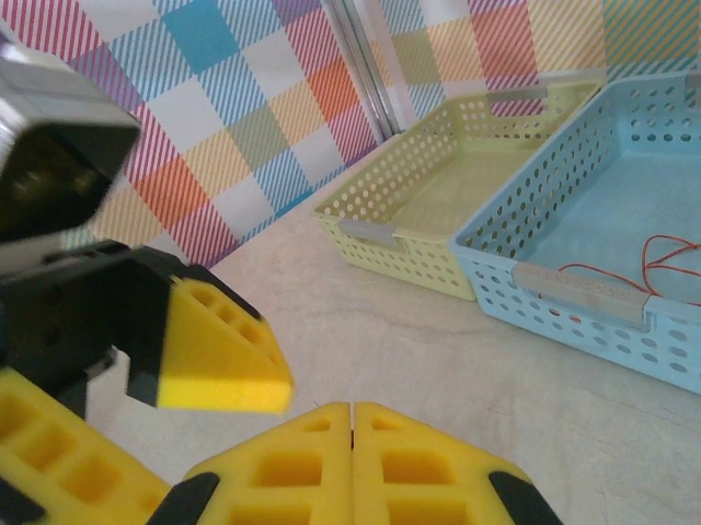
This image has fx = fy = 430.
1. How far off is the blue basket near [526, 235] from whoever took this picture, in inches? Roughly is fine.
Approximately 16in
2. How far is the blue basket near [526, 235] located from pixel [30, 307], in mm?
Approximately 375mm
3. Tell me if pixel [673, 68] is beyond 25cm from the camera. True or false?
True
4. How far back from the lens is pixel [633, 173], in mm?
Approximately 437mm
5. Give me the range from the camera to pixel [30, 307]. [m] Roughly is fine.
Approximately 0.13m
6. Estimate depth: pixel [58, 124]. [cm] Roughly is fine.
Approximately 10cm
